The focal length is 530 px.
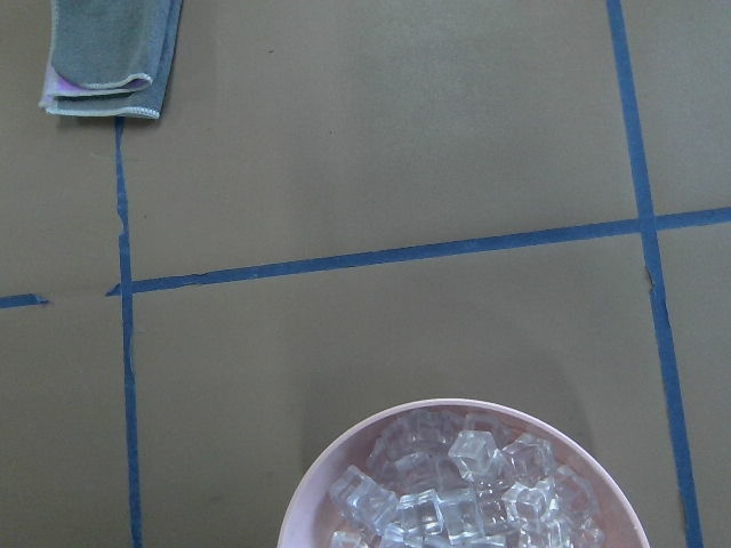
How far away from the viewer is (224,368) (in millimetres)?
418

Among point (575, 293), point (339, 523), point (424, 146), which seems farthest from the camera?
point (424, 146)

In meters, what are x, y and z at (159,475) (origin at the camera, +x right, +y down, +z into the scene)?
(-0.165, 0.162, 0.420)

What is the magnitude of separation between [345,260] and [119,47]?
0.268 metres

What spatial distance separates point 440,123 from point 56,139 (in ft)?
1.105

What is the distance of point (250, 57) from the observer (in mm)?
437

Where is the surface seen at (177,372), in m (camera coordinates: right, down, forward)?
(-0.152, 0.081, 0.425)

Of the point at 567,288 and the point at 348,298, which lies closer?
the point at 567,288

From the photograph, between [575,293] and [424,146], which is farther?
[424,146]

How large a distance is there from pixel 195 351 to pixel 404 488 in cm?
20.0

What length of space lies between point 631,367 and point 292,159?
11.52 inches

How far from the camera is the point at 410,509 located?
319 mm

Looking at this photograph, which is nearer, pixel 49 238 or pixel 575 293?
pixel 575 293

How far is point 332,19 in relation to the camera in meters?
0.427

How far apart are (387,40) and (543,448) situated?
318 mm

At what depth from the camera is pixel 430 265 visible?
1.294 ft

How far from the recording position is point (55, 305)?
0.452 metres

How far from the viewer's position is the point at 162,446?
0.422 metres

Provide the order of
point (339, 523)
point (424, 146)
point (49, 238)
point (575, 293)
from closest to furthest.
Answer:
point (339, 523) < point (575, 293) < point (424, 146) < point (49, 238)

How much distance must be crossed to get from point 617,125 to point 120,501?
479mm

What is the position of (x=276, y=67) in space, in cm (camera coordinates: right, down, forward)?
(-7.4, -16.7, 43.2)

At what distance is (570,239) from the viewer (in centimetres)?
37.7

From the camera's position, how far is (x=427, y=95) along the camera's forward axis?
40.6 cm
